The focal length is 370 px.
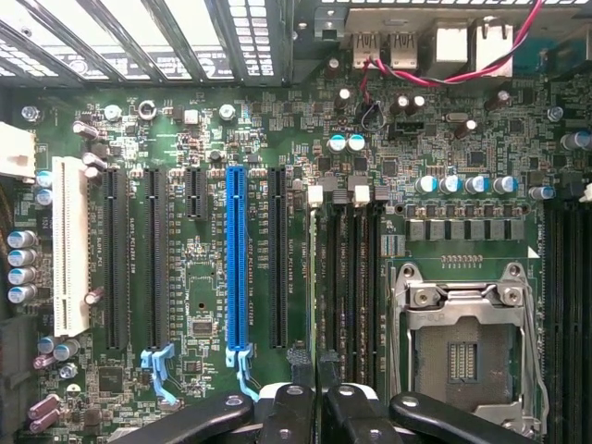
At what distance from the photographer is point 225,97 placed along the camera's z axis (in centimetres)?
18.7

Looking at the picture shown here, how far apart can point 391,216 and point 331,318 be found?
0.06 metres

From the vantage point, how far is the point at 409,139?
18.9cm

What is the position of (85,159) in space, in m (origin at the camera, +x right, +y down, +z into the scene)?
(-0.101, -0.032, 0.175)

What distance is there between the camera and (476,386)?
0.616 feet

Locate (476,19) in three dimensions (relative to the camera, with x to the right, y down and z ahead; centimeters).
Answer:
(8.0, -9.1, 15.8)

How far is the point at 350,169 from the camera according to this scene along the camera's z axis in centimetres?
18.8

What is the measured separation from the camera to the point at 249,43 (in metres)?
0.14

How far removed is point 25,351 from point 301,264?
0.460 ft

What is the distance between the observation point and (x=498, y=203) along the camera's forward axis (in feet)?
0.62

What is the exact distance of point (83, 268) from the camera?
0.592 ft

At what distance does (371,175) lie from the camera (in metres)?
0.19

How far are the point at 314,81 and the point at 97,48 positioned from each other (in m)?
0.10

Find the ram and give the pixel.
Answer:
(313, 287)

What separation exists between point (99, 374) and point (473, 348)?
0.20 metres

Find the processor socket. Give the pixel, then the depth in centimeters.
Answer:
(462,342), 18.7 centimeters
